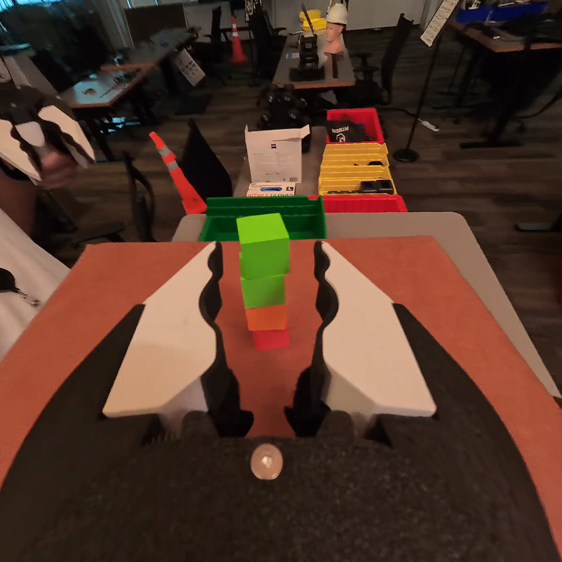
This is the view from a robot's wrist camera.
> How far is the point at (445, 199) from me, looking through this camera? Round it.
94 inches.
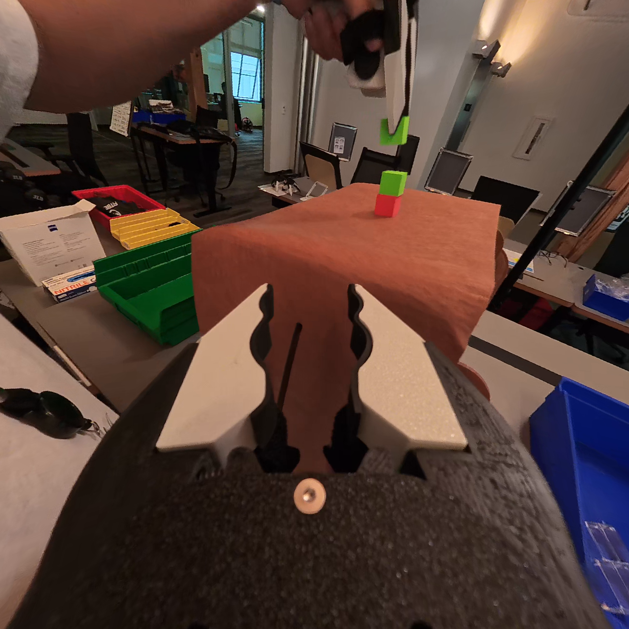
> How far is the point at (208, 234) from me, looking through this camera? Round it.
10 inches.
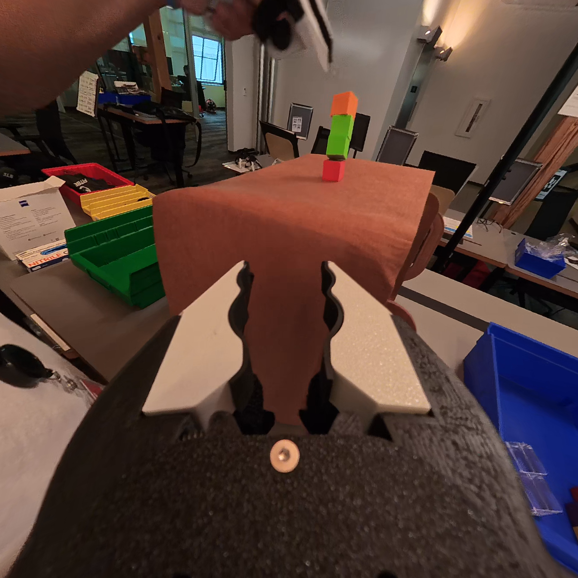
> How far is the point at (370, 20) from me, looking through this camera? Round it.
138 inches.
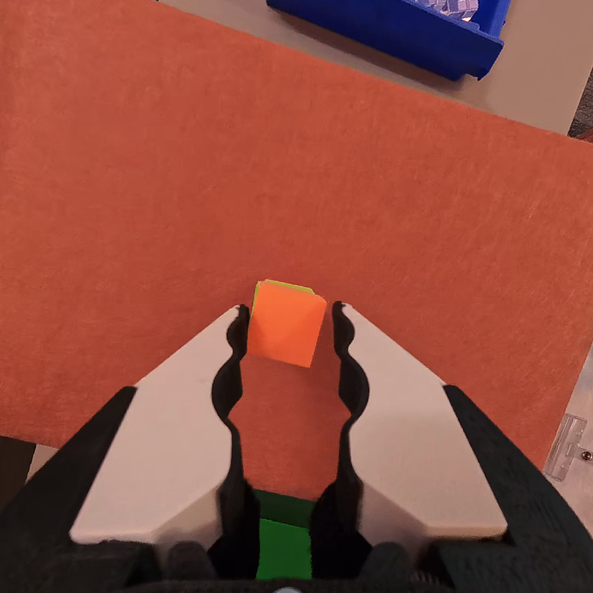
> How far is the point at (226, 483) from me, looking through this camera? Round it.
3 inches.
